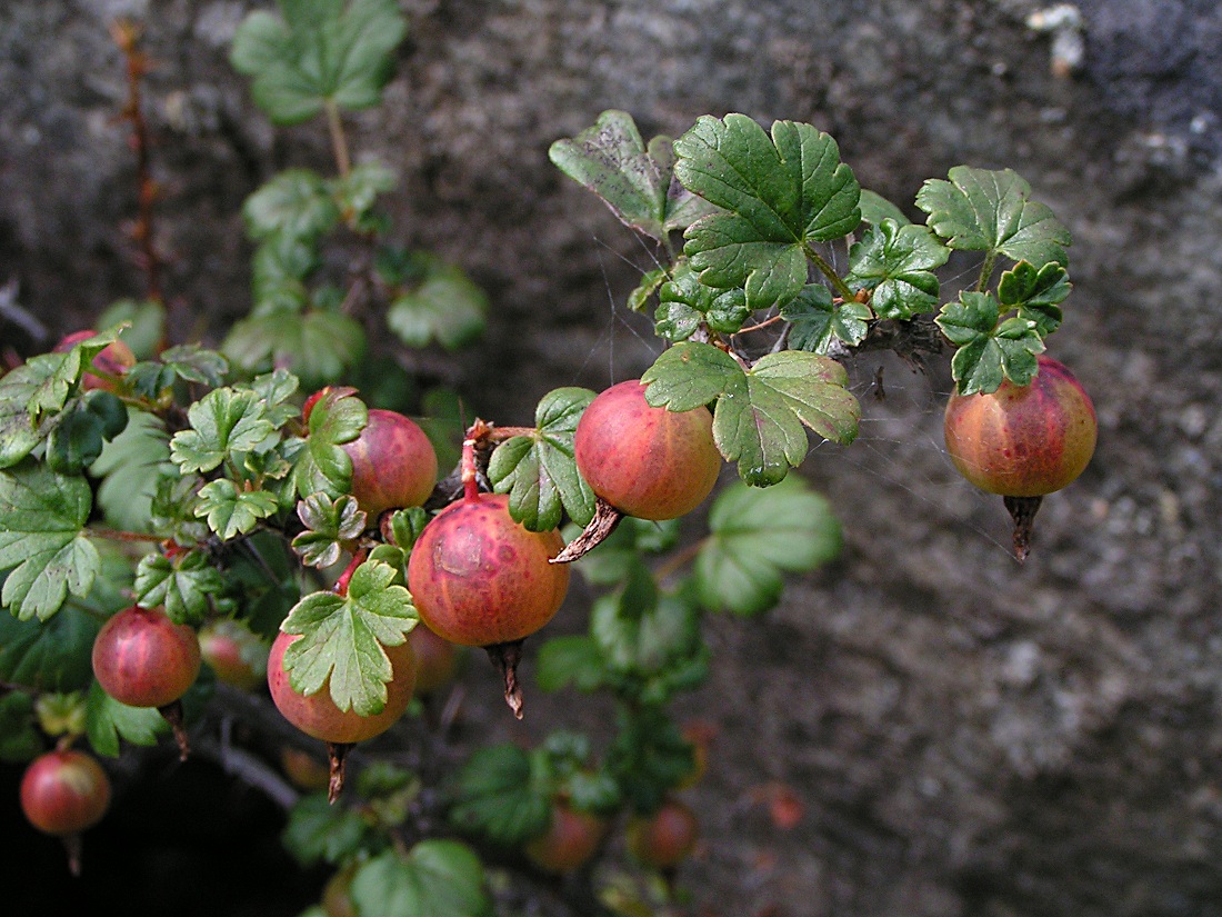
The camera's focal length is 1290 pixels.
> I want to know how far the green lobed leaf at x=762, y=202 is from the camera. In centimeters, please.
Around 10.6 centimeters.
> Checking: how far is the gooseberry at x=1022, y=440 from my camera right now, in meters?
Around 0.103 meters.
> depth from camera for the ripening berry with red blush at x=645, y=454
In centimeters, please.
Around 9.9 centimeters.
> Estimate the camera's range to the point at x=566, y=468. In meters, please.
Around 0.105 meters.
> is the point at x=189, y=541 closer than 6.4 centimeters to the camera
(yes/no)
No.
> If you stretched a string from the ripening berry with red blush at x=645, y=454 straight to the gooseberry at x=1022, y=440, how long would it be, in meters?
Around 0.031 meters.
